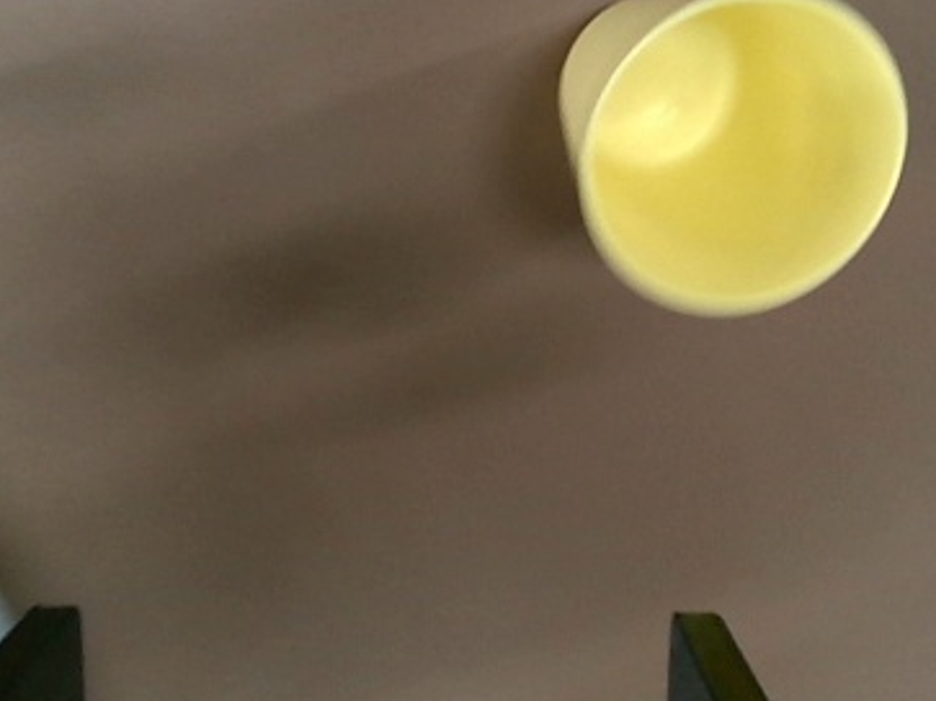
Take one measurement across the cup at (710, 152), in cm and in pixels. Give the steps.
True size ≈ 7.9 cm
Endpoints: (574, 166), (905, 133)
Size in pixels = √((905 - 574)² + (166 - 133)²) = 333 px
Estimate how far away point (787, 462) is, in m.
0.363
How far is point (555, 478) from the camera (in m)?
0.357
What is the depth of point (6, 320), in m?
0.316
